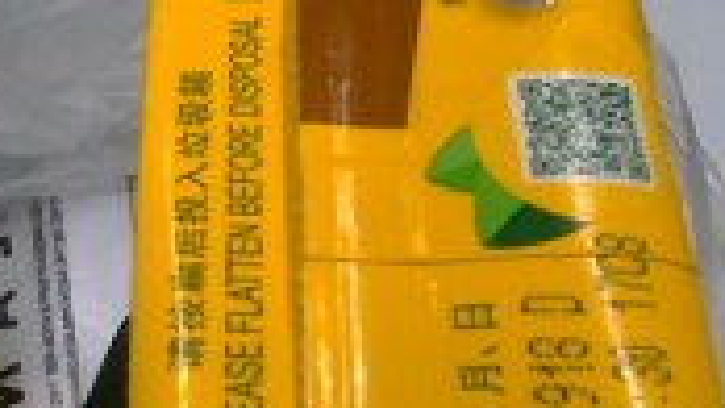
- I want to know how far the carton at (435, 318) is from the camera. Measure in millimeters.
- 74 mm
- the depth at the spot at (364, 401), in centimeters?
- 7.1 cm
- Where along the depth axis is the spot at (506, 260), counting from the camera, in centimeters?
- 7.6 cm
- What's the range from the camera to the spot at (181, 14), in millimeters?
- 88 mm
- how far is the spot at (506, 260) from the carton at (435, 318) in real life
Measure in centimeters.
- 0.8 cm
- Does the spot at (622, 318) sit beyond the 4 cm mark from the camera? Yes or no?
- yes
